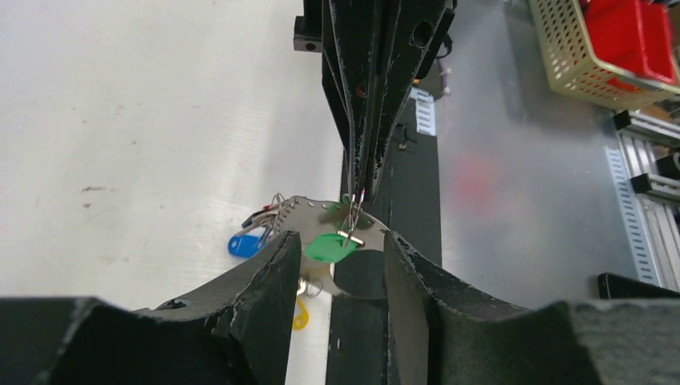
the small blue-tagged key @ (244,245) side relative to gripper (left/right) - Left
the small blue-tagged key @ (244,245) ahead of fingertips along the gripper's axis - 94 millimetres
